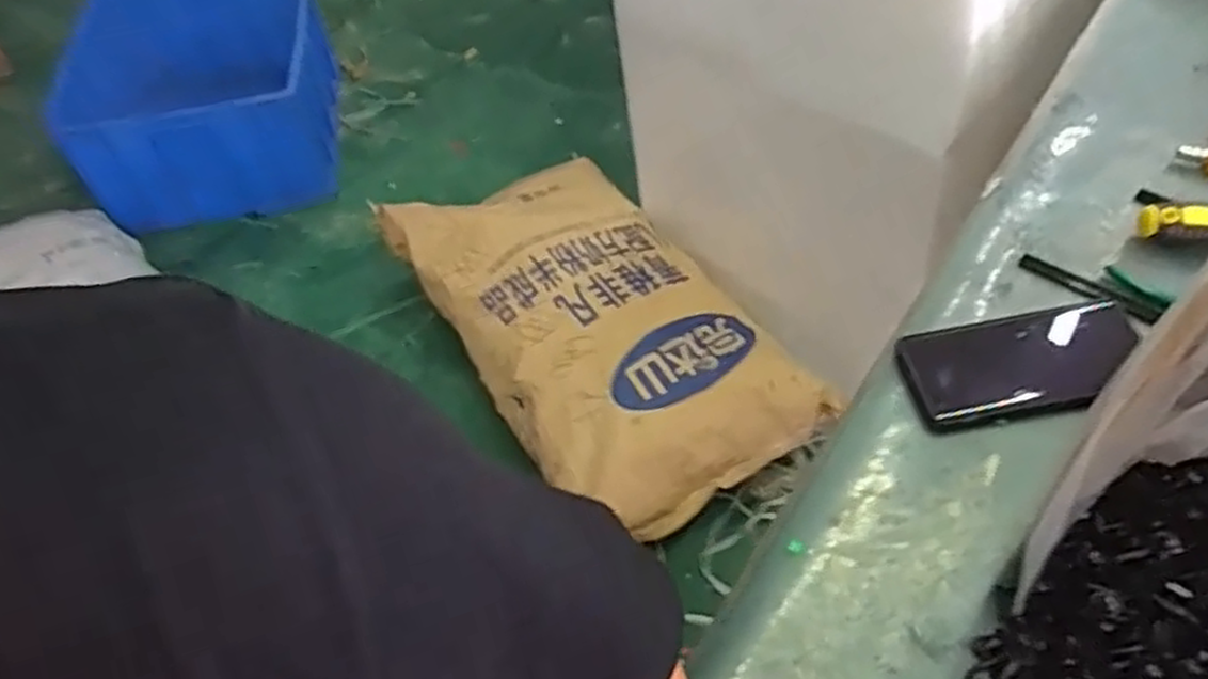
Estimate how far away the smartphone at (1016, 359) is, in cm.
57.9
